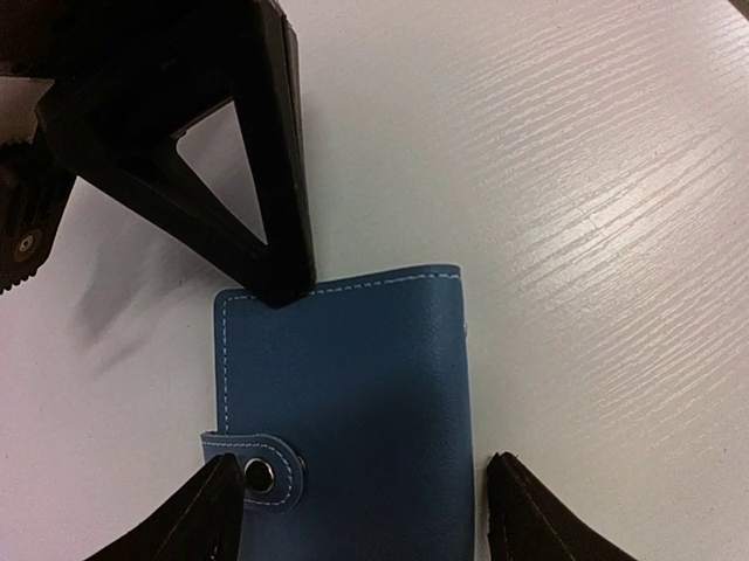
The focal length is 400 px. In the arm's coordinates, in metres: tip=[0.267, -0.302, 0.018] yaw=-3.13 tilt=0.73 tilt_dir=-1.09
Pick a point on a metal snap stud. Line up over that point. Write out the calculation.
Metal snap stud: pixel (259, 472)
Where the gripper would land: (369, 474)
Offset right in the picture ≈ -0.032 m
Offset up in the picture ≈ -0.003 m
Picture right, in the arm's axes = (cos(yaw), sin(yaw)) = (cos(-3.13), sin(-3.13)) = (-1.000, -0.012)
Picture up, in the arm's axes = (-sin(yaw), cos(yaw)) = (0.012, -1.000)
Move = offset right * picture right + offset up * picture up = -0.032 * (-1.000, -0.012) + (-0.003) * (0.012, -1.000) = (0.032, 0.003) m
Goal = tip + move = (0.267, -0.302) + (0.032, 0.003) = (0.299, -0.299) m
Distance to move = sqrt(0.032^2 + 0.003^2) = 0.032 m
Lined up already (within 0.02 m)? 0.032 >= 0.02, so no
